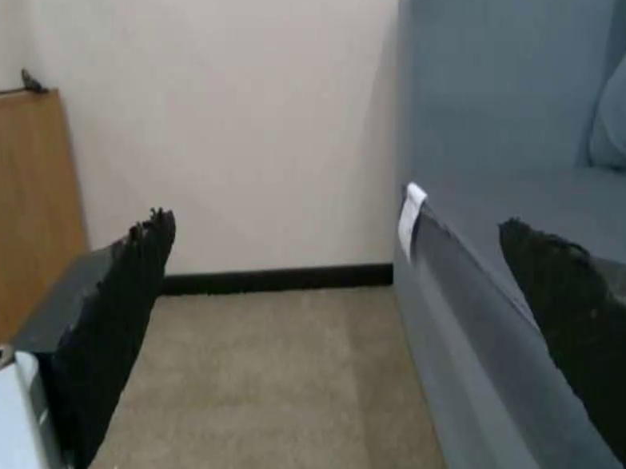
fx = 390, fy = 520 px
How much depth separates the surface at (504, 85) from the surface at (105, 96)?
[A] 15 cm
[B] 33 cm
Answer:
A
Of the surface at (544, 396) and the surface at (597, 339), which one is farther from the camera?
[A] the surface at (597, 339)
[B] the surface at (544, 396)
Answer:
B
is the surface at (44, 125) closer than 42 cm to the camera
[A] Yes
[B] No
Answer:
B
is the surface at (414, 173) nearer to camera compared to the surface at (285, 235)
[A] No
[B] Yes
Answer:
B
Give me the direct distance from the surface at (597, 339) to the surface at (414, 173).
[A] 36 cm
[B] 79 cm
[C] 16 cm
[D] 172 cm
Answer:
B
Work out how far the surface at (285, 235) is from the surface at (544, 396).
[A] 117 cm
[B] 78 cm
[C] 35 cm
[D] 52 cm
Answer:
B
